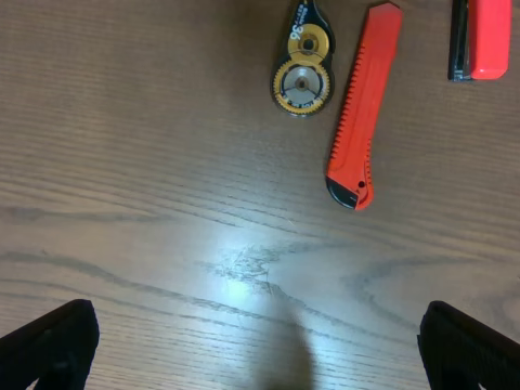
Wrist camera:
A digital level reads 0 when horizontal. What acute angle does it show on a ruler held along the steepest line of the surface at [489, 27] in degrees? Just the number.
6
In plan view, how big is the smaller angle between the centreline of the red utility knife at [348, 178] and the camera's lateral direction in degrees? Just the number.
83
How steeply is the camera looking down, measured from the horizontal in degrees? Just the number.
79
